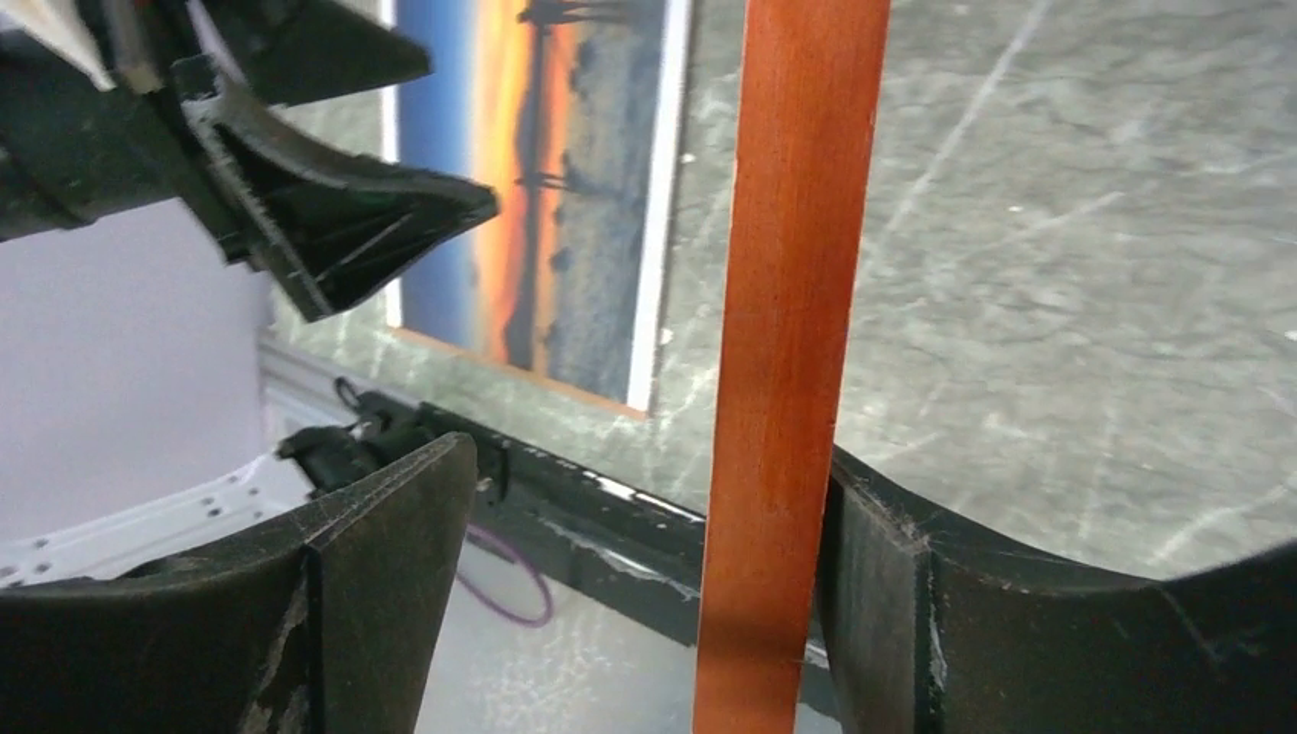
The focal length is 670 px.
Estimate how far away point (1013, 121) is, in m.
0.345
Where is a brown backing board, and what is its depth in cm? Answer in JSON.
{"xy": [812, 42], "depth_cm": 8.9}
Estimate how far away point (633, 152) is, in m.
0.461
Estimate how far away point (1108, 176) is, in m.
0.329
